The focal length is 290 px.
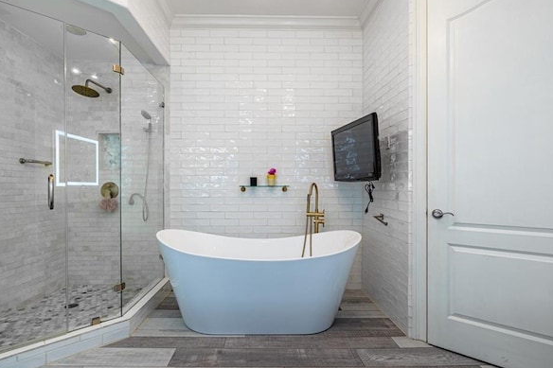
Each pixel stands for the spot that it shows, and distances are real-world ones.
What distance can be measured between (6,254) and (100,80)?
5.29 feet

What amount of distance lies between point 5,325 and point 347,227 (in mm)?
2961

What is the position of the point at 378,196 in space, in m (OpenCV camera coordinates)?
(0.96, 0.12, 2.72)

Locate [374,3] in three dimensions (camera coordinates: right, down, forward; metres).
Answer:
(0.91, -1.68, 2.69)

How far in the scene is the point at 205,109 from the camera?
10.0 ft

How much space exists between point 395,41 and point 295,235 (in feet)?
6.59

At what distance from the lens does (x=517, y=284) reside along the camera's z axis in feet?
5.69

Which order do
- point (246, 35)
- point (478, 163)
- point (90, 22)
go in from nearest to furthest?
point (478, 163) → point (90, 22) → point (246, 35)

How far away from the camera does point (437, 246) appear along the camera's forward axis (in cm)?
202

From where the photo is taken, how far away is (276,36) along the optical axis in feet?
10.00

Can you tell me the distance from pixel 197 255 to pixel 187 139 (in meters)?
1.50

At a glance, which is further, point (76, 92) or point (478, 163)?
point (76, 92)

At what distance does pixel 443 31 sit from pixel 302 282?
1.99 meters

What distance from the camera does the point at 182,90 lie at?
305cm

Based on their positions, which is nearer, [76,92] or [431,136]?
[431,136]

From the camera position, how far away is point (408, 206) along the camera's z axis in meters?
2.14

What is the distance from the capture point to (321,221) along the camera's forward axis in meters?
2.62

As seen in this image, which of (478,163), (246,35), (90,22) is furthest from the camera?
(246,35)

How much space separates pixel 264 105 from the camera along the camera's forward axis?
3067mm

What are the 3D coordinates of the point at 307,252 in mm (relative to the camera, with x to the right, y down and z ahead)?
(284, 634, 2673)

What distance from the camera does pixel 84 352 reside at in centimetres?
188

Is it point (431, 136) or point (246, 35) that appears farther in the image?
point (246, 35)

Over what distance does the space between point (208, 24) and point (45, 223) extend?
2468 mm
